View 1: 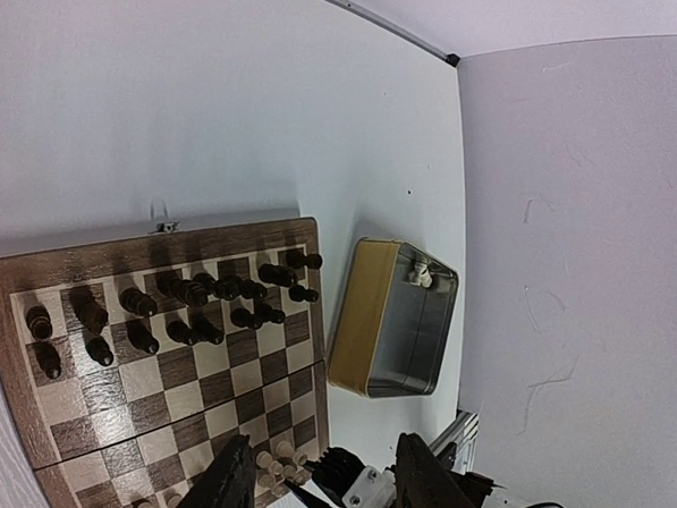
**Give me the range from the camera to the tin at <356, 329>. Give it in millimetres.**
around 419mm

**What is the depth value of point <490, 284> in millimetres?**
around 713mm

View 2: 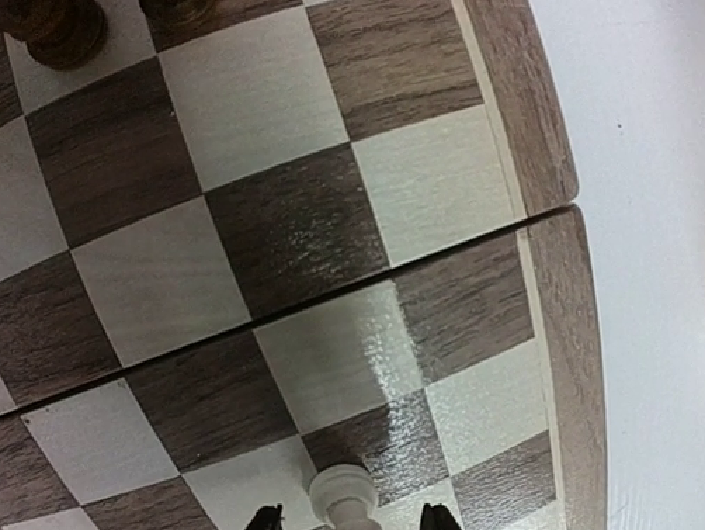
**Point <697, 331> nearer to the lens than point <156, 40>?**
no

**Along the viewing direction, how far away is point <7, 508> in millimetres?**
around 93mm

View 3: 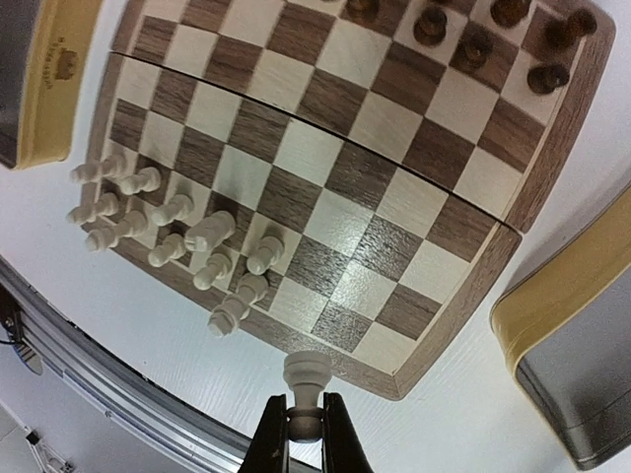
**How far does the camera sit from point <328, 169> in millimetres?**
around 177mm

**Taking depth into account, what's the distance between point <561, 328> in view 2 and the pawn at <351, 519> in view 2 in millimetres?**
around 69mm

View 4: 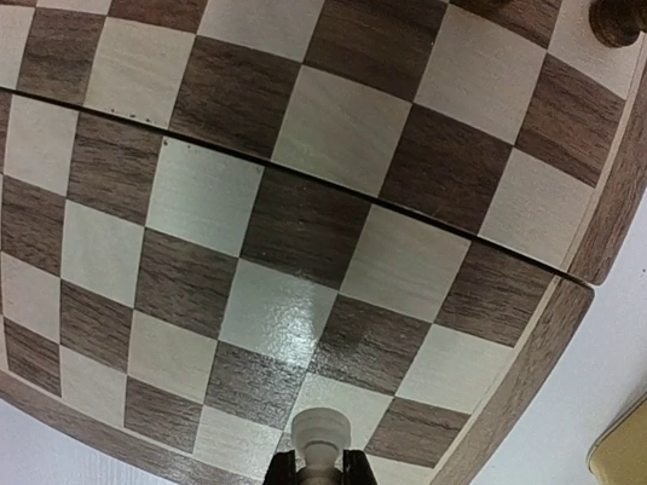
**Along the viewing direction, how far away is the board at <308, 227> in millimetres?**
around 115mm

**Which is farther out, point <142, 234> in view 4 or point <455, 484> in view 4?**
point <455, 484> in view 4

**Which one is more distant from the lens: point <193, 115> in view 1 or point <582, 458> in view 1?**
point <582, 458> in view 1

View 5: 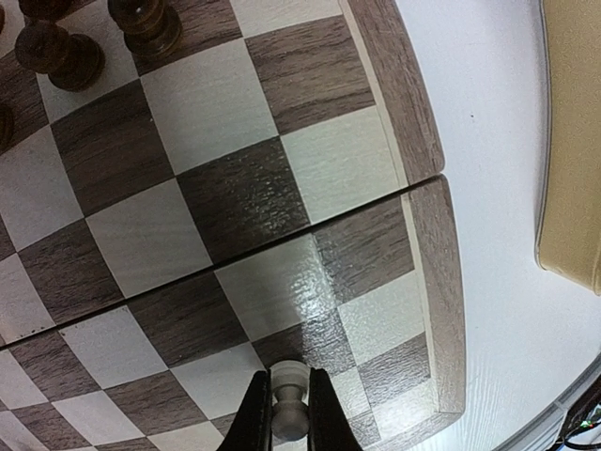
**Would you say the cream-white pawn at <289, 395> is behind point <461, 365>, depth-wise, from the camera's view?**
no

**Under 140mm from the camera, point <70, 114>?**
yes

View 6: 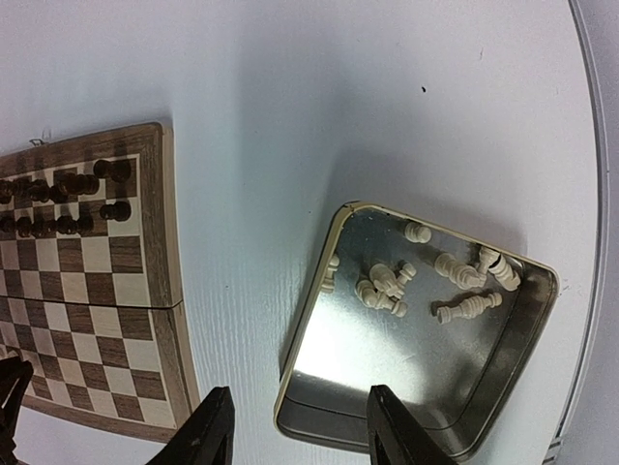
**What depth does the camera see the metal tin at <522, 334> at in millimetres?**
around 226mm

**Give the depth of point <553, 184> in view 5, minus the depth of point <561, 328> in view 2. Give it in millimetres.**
25mm

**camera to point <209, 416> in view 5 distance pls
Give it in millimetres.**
around 105mm

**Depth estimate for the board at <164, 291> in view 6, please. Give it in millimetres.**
around 239mm

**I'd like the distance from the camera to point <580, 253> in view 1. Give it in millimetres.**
around 592mm

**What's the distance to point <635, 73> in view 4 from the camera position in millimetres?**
around 95mm

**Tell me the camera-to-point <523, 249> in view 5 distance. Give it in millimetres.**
around 151mm

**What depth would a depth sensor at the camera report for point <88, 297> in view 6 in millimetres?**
around 243mm

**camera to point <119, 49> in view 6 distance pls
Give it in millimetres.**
around 244mm

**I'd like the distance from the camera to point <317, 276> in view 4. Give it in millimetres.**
around 120mm

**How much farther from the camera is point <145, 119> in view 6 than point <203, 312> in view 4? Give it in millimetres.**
125mm

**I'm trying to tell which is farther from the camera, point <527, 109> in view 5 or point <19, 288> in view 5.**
point <527, 109> in view 5

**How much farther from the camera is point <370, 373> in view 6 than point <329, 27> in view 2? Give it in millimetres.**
179mm

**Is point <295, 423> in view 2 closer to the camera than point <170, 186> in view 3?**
yes

